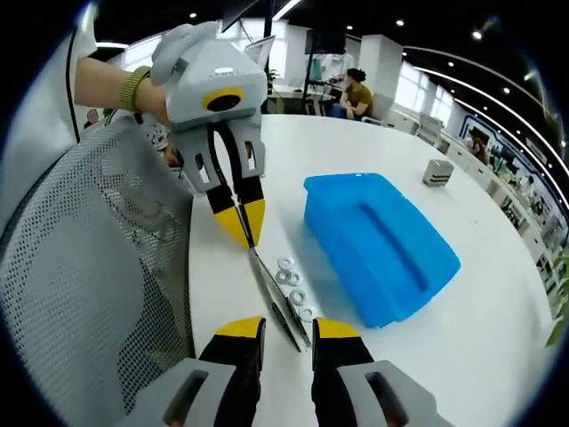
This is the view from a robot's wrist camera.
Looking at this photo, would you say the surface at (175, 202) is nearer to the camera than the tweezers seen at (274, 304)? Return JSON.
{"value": false}
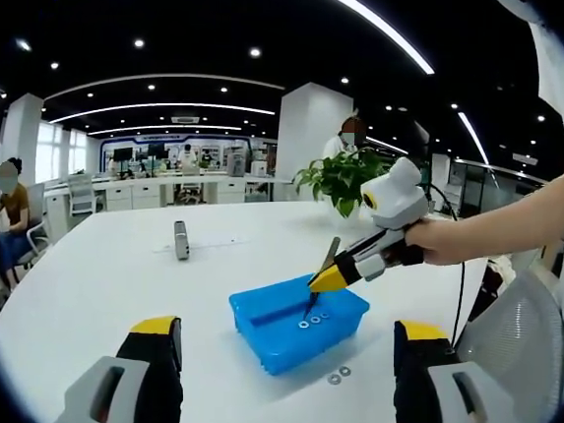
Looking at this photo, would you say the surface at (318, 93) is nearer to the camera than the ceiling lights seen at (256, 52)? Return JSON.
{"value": false}
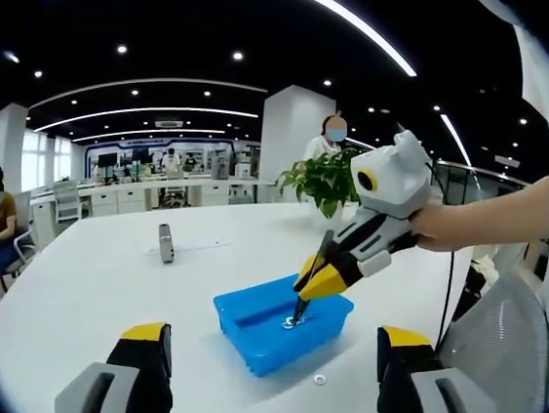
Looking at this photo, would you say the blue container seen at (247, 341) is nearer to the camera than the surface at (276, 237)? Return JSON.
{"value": true}
